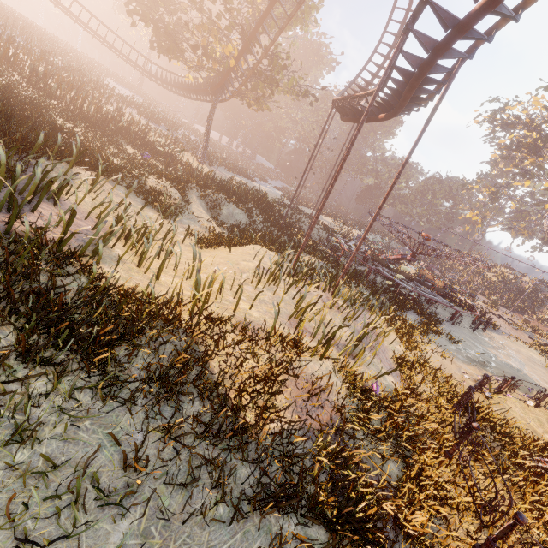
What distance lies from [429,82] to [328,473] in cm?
1270

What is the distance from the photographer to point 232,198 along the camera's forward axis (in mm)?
18844

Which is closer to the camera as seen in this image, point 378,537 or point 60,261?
point 378,537

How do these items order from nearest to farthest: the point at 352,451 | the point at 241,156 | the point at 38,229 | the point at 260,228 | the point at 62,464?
the point at 62,464 → the point at 352,451 → the point at 38,229 → the point at 260,228 → the point at 241,156

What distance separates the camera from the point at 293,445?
4305mm

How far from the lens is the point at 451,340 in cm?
1405

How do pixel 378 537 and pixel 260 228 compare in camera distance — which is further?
pixel 260 228

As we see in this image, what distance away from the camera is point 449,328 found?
53.5 ft

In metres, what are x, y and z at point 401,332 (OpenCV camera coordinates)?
(5.82, 2.68, 12.53)

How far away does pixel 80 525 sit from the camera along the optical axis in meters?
2.60

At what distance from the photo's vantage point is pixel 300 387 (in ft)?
17.2

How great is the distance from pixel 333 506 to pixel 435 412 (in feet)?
20.9

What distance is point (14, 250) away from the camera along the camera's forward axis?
13.8ft

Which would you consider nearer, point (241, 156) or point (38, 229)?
point (38, 229)

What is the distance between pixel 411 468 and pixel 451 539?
45.5 inches

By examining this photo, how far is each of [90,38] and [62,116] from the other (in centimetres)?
7339

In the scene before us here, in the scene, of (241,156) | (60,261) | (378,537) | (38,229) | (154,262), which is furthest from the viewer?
(241,156)

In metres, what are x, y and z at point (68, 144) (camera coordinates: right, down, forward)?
(-8.18, -5.15, 10.88)

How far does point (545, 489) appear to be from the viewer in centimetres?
658

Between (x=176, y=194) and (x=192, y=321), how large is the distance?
33.2 feet

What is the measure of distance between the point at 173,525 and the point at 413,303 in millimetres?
17589

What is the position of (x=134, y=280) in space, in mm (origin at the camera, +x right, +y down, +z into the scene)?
(-3344, 154, 6586)

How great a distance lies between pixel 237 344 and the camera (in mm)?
5559
